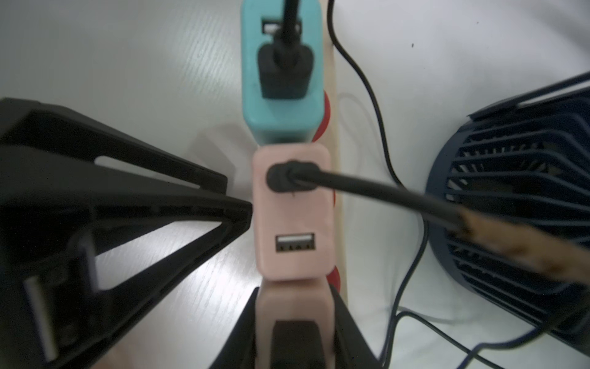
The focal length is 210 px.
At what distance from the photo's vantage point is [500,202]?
108 mm

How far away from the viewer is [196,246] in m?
0.089

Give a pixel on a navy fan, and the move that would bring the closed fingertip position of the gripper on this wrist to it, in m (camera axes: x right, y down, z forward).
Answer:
(511, 191), offset (0.111, -0.046, 0.010)

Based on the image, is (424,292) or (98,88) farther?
(424,292)

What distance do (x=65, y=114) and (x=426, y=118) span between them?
18.0 cm

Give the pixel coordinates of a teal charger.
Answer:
(280, 114)

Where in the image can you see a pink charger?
(295,308)

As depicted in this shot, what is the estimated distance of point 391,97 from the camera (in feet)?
0.455

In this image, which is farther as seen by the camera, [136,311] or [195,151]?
[195,151]

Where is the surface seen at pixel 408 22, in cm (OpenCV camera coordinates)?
(7.9, -10.0, 14.0)

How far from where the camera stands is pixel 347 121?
0.135 meters

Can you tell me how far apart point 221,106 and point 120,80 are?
0.059 m

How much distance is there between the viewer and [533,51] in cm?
15.0

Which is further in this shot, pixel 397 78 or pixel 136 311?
pixel 397 78

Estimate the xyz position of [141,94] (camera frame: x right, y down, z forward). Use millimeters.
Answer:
(-89, -48, 122)

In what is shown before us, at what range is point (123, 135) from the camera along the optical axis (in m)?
0.075

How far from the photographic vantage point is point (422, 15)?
0.141 m

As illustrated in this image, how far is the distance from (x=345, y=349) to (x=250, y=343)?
0.101 feet

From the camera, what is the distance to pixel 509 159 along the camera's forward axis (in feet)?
0.333

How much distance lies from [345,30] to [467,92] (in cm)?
9.5

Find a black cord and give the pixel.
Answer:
[360, 73]
